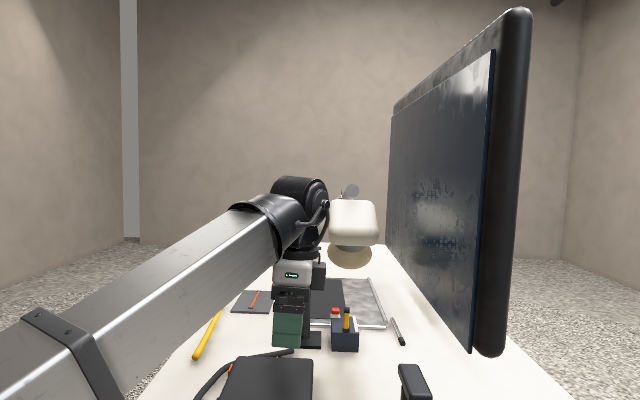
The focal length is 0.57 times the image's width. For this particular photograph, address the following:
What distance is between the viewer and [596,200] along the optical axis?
4826 millimetres

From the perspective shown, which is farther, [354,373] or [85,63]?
[85,63]

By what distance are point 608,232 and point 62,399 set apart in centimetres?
574.9

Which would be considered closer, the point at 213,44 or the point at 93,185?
the point at 93,185

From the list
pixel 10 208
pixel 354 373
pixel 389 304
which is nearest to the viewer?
pixel 354 373

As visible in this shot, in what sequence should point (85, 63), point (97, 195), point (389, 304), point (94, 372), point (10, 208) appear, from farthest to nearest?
point (97, 195)
point (85, 63)
point (10, 208)
point (389, 304)
point (94, 372)

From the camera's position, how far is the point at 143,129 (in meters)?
5.378

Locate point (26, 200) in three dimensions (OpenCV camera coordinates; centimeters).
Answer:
(-300.1, 0.5, 380.3)

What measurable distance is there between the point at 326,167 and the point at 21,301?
12.205 feet

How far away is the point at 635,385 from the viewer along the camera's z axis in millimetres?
2300

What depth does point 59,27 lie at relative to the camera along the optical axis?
13.725ft

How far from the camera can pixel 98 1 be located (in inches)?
191.94

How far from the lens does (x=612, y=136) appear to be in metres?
4.596

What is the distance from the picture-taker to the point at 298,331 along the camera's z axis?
1.633ft

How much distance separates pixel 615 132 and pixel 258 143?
4583 millimetres

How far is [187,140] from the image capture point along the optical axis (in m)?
5.389

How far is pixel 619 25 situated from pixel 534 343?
418.9 cm

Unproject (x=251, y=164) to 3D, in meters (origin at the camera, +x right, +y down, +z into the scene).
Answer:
(-0.998, -0.517, 5.416)

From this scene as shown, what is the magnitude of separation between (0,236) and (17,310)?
880 millimetres

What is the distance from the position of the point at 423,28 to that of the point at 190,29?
327.3 cm

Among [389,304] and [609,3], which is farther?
[609,3]

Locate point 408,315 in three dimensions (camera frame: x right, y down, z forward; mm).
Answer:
(328, 428, 1377)

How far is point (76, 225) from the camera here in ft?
15.075
